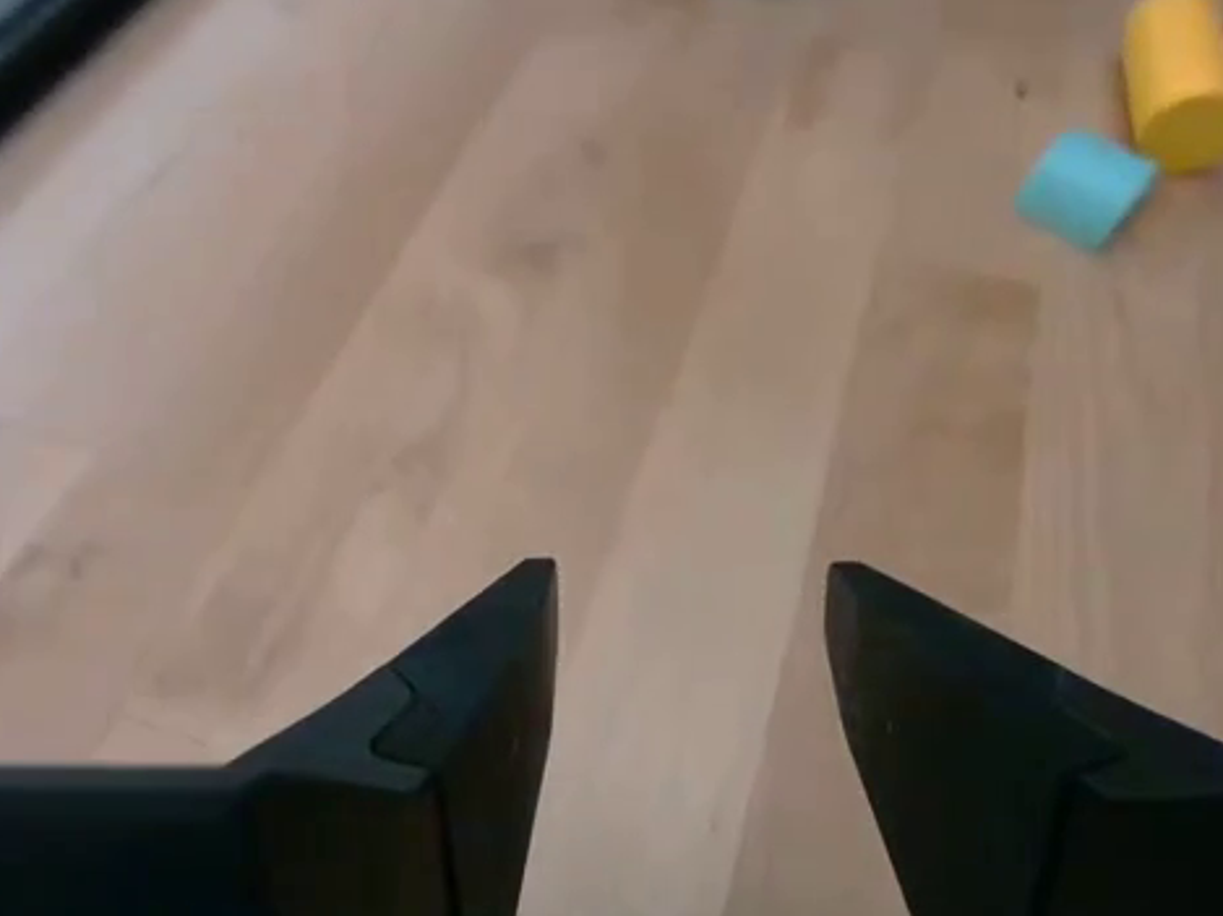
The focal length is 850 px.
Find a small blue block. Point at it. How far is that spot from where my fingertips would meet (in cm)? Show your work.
Where the fingertips would meet: pixel (693, 612), depth ≈ 11.0 cm
Small blue block: pixel (1086, 186), depth ≈ 25.1 cm
Ahead = object depth − fingertip depth = 25.1 − 11.0 = 14.1 cm
Right of the fingertips ≈ 13.1 cm
Down from the fingertips ≈ -10.2 cm
Total distance = √(ahead² + right² + down²) = √(14.1² + 13.1² + (-10.2)²) = 21.8 cm
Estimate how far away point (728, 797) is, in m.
0.177
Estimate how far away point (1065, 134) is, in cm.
25.8
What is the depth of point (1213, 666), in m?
0.189
